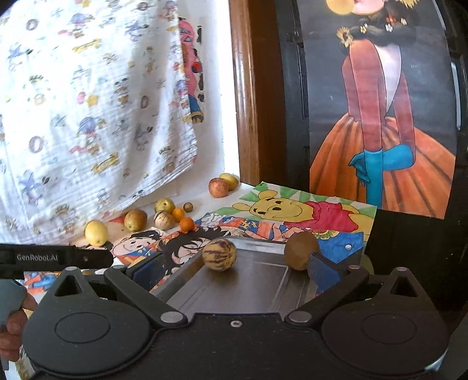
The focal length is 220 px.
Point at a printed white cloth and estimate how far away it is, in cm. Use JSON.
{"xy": [96, 119], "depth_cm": 37.6}
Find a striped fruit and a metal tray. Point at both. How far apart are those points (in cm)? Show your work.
Striped fruit: at (220, 252), depth ≈ 31.7 cm
Metal tray: at (259, 284), depth ≈ 29.8 cm
Difference across the image ≈ 7.1 cm
Depth difference = 31.7 - 29.8 = 1.9 cm
Distance = √(difference across the image² + depth difference²) = √(7.1² + 1.9²) = 7.3 cm
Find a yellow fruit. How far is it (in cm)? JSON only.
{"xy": [96, 234], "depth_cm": 39.5}
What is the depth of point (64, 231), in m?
0.361
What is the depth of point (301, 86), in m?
0.741
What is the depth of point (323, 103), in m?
0.713
